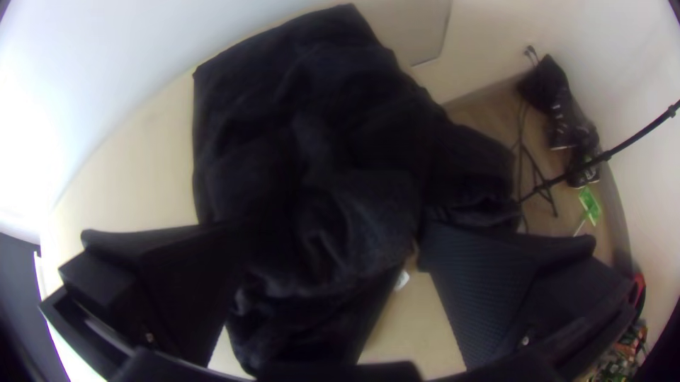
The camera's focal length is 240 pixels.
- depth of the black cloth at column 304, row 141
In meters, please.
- 0.132 m
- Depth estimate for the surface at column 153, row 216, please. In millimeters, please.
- 205 mm
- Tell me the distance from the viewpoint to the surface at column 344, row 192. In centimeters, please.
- 10.7 cm
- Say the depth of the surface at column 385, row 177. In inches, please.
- 4.3 in
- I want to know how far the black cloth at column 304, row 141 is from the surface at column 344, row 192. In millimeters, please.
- 41 mm
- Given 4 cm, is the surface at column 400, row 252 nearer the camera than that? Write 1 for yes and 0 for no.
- 0
